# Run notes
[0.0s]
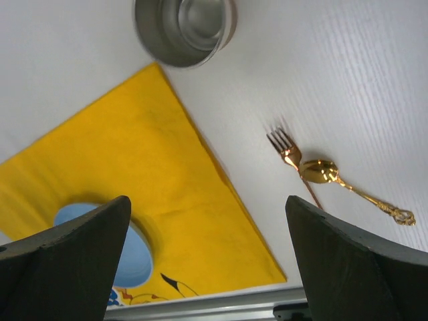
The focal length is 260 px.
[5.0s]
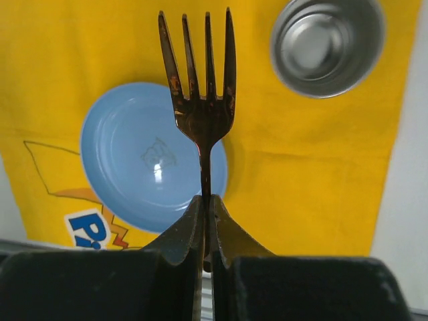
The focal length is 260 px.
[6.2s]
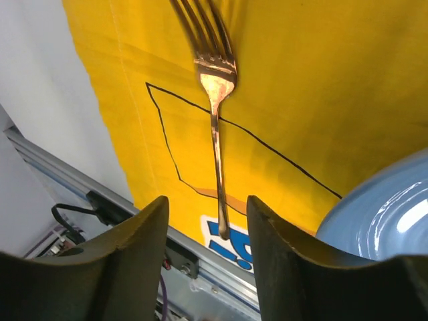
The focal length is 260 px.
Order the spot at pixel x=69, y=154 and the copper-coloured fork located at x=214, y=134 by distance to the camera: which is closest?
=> The copper-coloured fork located at x=214, y=134 is closer to the camera.
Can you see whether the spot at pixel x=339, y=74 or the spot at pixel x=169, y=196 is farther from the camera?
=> The spot at pixel x=169, y=196 lies farther out.
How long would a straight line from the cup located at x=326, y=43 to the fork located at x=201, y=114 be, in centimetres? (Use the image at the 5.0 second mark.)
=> About 20.0 cm.
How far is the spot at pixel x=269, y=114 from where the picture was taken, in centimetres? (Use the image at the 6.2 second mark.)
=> Approximately 12.7 cm.
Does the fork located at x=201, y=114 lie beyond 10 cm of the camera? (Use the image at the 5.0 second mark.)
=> Yes
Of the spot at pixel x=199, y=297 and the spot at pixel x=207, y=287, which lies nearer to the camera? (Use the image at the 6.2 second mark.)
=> Going with the spot at pixel x=207, y=287.
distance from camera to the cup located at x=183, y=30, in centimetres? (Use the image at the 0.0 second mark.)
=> The cup located at x=183, y=30 sits about 28.0 cm away.
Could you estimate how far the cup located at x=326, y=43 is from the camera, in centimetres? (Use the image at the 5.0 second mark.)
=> Looks like 25.3 cm.
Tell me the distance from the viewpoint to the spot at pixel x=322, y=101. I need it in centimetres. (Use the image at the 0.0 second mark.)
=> It's roughly 27.9 cm from the lens.
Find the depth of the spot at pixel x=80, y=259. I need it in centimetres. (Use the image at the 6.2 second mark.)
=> Roughly 6.3 cm from the viewpoint.
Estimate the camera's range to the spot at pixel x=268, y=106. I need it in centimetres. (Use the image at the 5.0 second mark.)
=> 28.9 cm or so.
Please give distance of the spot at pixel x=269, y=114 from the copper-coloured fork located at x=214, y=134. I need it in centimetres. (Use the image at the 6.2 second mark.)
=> It's about 4.0 cm.
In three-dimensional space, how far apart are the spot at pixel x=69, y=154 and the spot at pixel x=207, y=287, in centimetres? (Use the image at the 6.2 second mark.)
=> approx 27.1 cm
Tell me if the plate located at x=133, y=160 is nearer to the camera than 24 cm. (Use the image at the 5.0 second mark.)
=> No
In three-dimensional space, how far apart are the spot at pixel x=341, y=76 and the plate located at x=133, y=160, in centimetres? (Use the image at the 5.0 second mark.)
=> Straight line: 26.5 cm.
